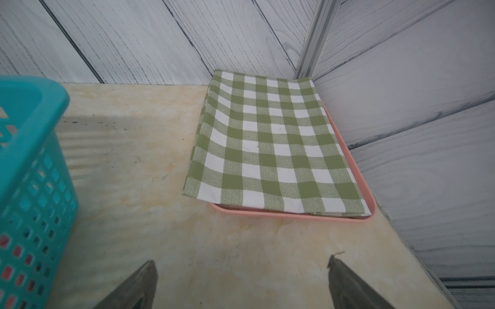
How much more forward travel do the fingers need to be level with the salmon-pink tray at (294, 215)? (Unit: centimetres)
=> 8.1 cm.
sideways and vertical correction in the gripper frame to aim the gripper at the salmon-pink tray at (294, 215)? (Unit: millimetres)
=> 53 mm to the right and 42 mm down.
